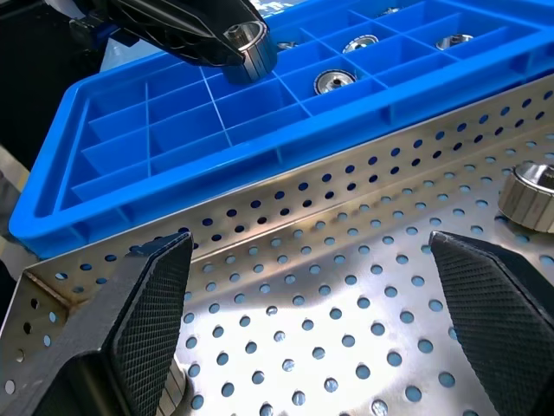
From the camera's point of view, is the point at (177, 184) or the point at (350, 46) farther away? The point at (350, 46) is farther.
From the camera's point of view, is the point at (403, 390) or the point at (283, 69) farther away? The point at (283, 69) is farther.
From the camera's point of view, is the point at (421, 34) or the point at (497, 146) farther away? The point at (421, 34) is farther.
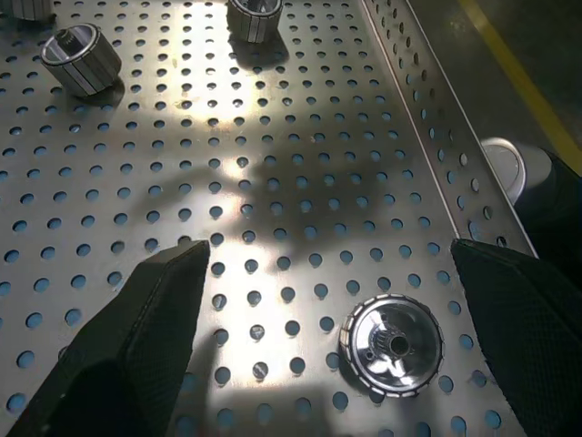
From the camera's point of view, is the point at (580, 203) or the point at (38, 263) farther away? The point at (580, 203) is farther.
From the camera's point of view, is the point at (206, 111) or the point at (116, 206) farther away? The point at (206, 111) is farther.
From the camera's point of view, is the point at (342, 317) or the point at (36, 123) farther away? The point at (36, 123) is farther.
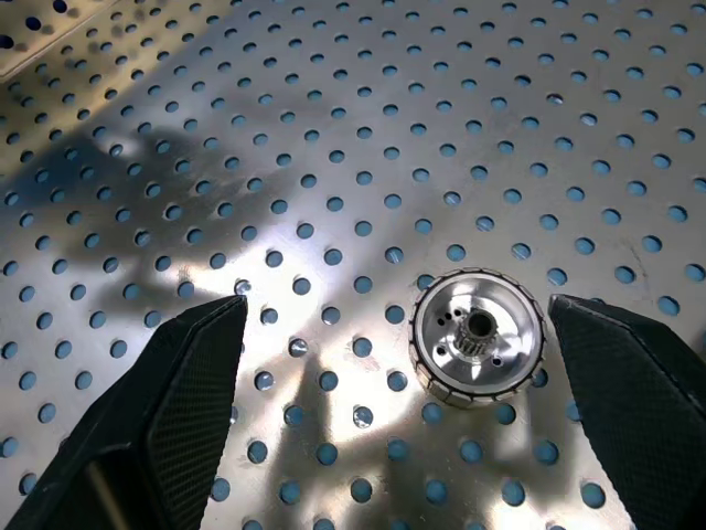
From the camera's point of view, is the point at (526, 483) or the point at (198, 177) farther away? The point at (198, 177) is farther.
From the camera's point of view, is the point at (328, 432) or the point at (536, 71) farther away? The point at (536, 71) is farther.
From the camera's point of view, is the point at (173, 334) or the point at (576, 207) farther away? The point at (576, 207) is farther.
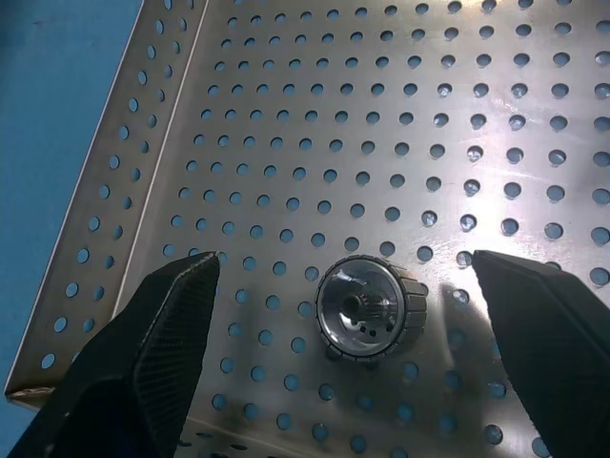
From the camera's point of view, is the point at (560, 17) or the point at (169, 81) farther away? The point at (169, 81) is farther.
From the camera's point of view, is the point at (58, 114) or the point at (555, 112) farther away? The point at (58, 114) is farther.
From the camera's point of view, is the point at (176, 189) or the point at (174, 355) farther away? The point at (176, 189) is farther.
